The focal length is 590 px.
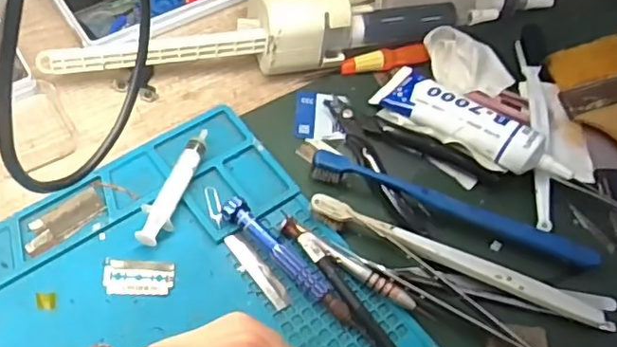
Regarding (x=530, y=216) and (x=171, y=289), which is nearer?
(x=171, y=289)

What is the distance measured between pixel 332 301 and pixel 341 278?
0.019 meters

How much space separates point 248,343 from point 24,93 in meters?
0.298

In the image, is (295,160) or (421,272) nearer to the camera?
(421,272)

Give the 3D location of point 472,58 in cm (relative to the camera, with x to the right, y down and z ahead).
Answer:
(11.7, -8.3, 47.5)

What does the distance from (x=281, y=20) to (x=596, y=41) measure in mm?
244

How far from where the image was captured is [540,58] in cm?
48.1

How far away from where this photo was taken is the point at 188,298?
34.3 centimetres

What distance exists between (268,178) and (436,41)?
6.60 inches

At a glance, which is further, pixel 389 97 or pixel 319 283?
pixel 389 97

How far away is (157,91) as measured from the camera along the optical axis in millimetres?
432

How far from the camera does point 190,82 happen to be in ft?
1.456

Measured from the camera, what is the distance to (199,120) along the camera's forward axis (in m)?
0.414

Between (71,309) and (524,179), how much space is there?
31.4 centimetres

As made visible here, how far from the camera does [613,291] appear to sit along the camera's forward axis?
15.69 inches

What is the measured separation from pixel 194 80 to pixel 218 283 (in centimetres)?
16.9

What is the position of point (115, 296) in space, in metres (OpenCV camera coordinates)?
(-0.117, 0.074, 0.335)

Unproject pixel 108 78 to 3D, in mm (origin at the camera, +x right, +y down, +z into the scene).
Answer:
(-149, -71, 427)

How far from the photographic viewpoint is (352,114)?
1.417 feet

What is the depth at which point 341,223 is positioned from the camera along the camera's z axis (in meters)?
0.389

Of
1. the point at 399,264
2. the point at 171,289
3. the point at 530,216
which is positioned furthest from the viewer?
the point at 530,216

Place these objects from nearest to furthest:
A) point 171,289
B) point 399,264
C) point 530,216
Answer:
point 171,289 < point 399,264 < point 530,216

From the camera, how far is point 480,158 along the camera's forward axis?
0.433 m
